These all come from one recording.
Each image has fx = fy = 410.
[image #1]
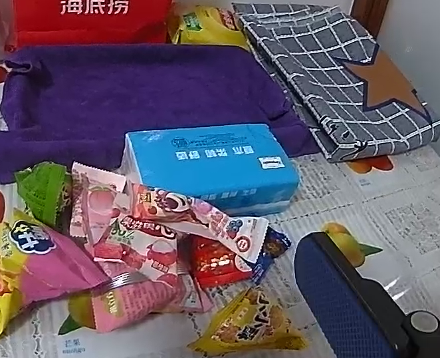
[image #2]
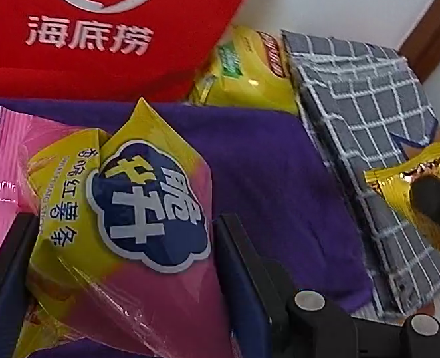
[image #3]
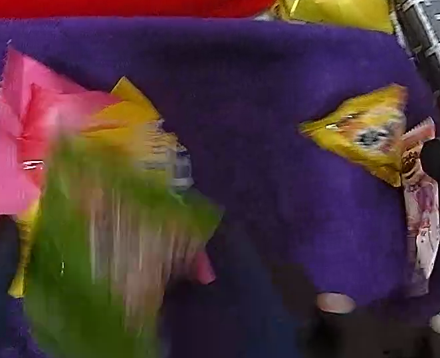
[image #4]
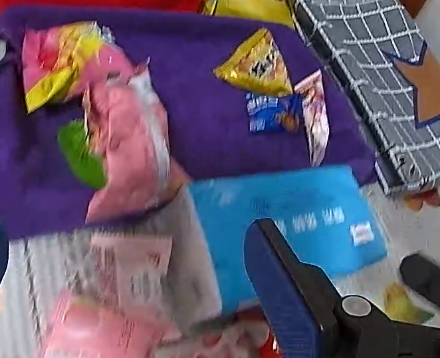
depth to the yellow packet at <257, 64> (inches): 15.6
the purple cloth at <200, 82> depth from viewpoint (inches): 15.8
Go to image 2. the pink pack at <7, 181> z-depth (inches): 4.9
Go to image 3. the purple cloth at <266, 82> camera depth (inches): 10.3
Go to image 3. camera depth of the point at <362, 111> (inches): 9.4
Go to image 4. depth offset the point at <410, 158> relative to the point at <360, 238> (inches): 4.9
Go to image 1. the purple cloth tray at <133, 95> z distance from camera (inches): 20.2
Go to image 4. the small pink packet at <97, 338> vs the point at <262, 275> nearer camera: point at <262, 275>
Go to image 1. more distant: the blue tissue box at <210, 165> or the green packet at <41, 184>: blue tissue box
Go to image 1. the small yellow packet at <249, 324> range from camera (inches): 11.1
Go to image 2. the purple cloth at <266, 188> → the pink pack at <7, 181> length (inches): 11.3
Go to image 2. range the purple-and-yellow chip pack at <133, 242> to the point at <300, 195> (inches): 12.3
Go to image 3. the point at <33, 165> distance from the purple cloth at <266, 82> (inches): 6.7
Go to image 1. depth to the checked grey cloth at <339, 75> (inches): 25.0
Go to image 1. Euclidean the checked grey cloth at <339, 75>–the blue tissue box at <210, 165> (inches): 14.5
